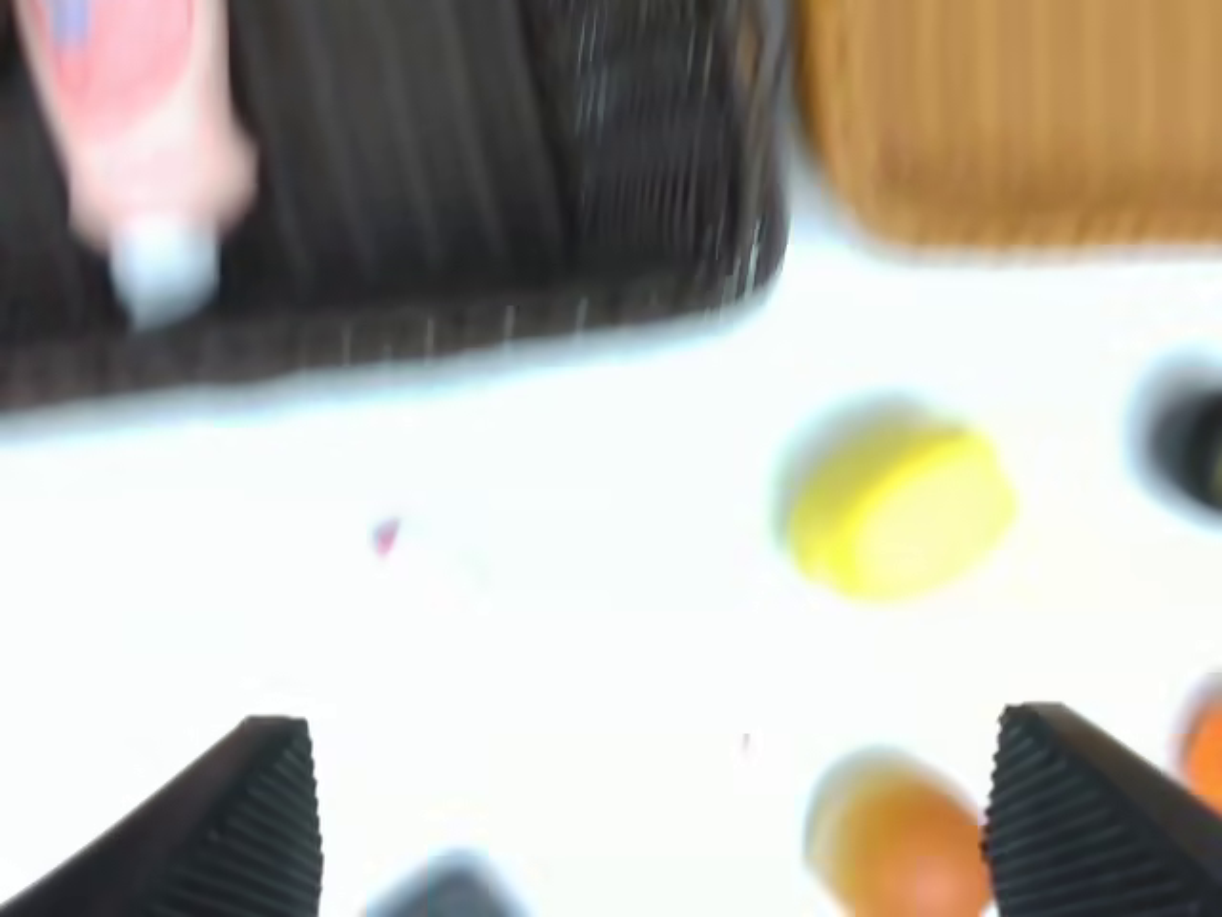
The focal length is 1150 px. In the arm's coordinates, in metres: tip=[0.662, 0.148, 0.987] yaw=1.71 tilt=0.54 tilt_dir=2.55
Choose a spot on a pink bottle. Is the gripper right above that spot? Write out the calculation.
Pink bottle: at (144, 132)
Where the gripper would land: (319, 551)
Error right in the image ≈ -0.049 m
Error up in the image ≈ 0.123 m
Image right, in the arm's axes = (cos(yaw), sin(yaw)) = (cos(1.71), sin(1.71)) = (-0.139, 0.990)
Image up, in the arm's axes = (-sin(yaw), cos(yaw)) = (-0.990, -0.139)
Move = error right · image right + error up · image up = -0.049 · (-0.139, 0.990) + 0.123 · (-0.990, -0.139) = (-0.115, -0.066) m
New position = tip + move = (0.662, 0.148) + (-0.115, -0.066) = (0.547, 0.082) m
Distance to move = √((-0.115)² + (-0.066)²) = 0.133 m
Lined up (within 0.02 m)? 0.133 ≥ 0.02, so no
